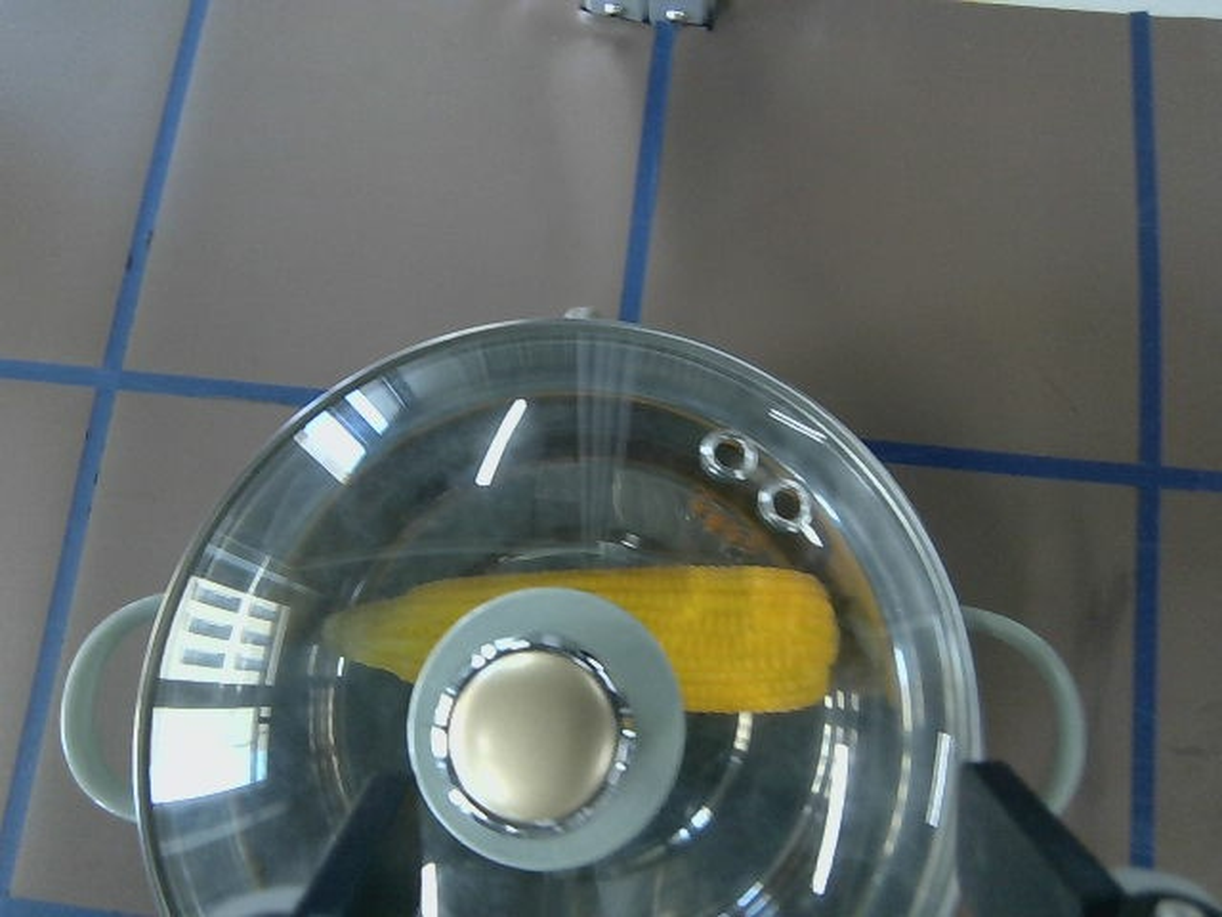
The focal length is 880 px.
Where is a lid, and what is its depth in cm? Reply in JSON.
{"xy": [562, 621], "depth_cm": 21.9}
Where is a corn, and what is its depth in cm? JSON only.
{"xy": [749, 635], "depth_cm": 29.3}
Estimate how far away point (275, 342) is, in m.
0.421
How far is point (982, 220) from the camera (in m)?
0.421
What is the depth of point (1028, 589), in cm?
38.7
